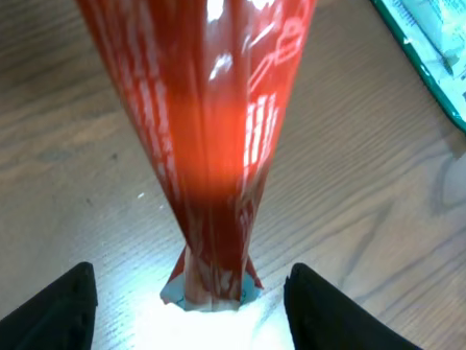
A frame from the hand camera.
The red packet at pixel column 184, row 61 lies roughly 68 millimeters from the fingertips.
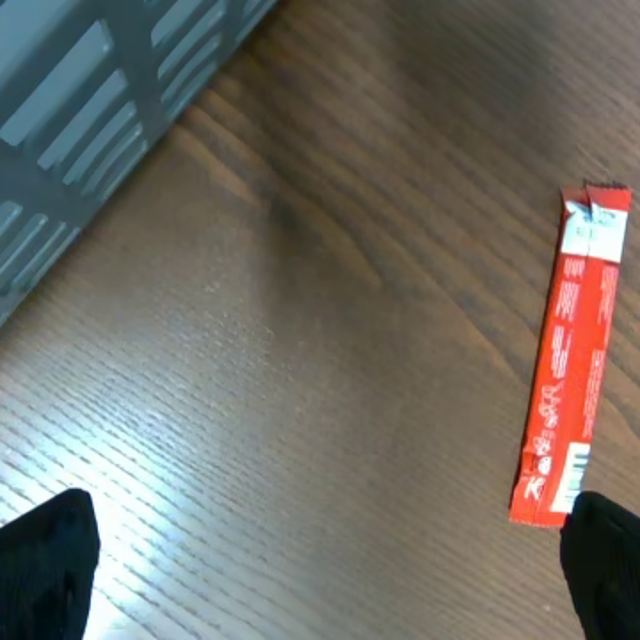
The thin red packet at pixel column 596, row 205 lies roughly 226 millimeters from the fingertips.
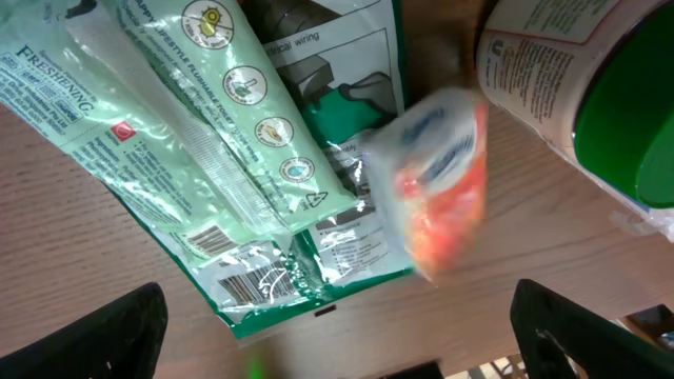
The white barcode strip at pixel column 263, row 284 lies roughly 113 millimeters from the fingertips.
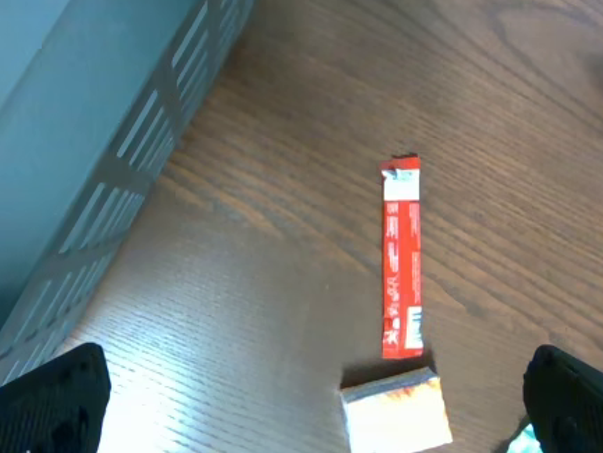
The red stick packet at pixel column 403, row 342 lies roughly 274 millimeters from the fingertips.
